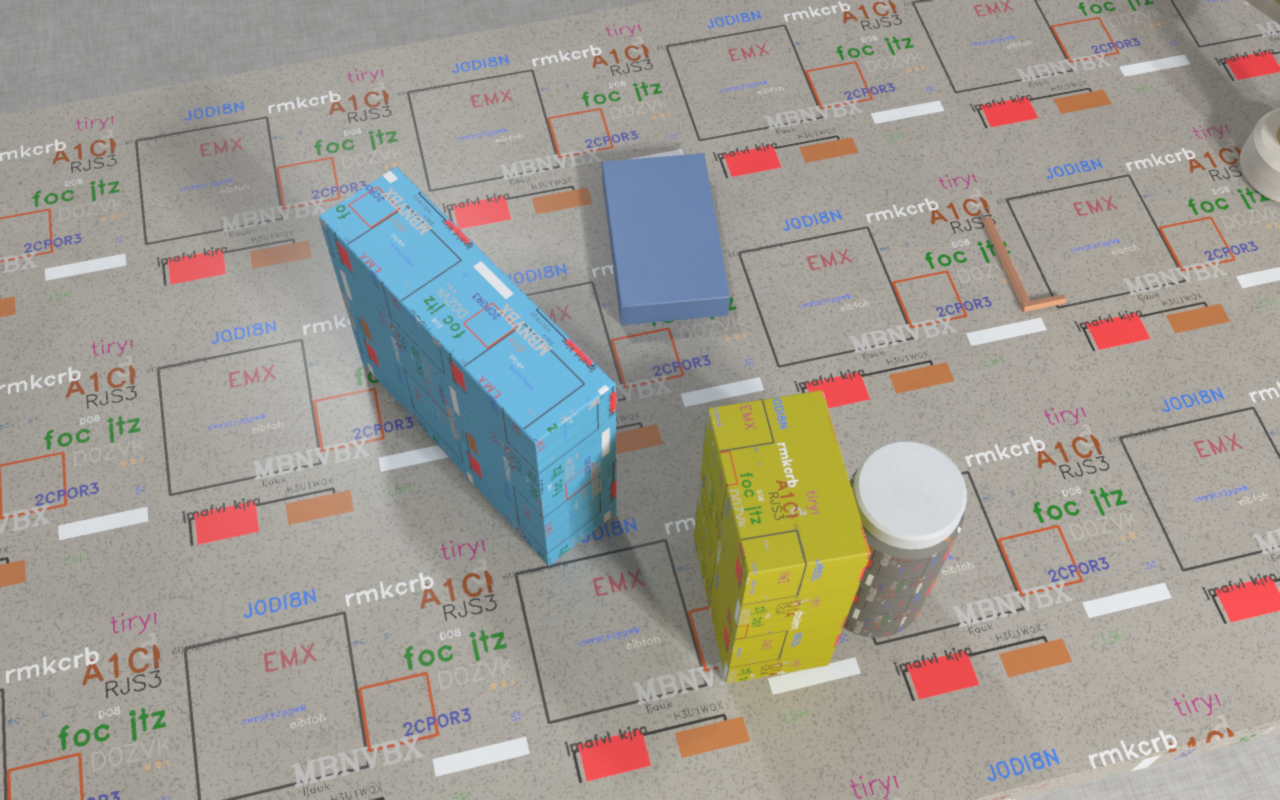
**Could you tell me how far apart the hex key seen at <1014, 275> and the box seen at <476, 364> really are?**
~0.428 meters

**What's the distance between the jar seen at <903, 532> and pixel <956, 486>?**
~0.042 meters

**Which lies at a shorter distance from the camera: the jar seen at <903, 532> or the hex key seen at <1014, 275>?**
the jar

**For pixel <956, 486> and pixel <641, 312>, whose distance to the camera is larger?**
pixel <641, 312>

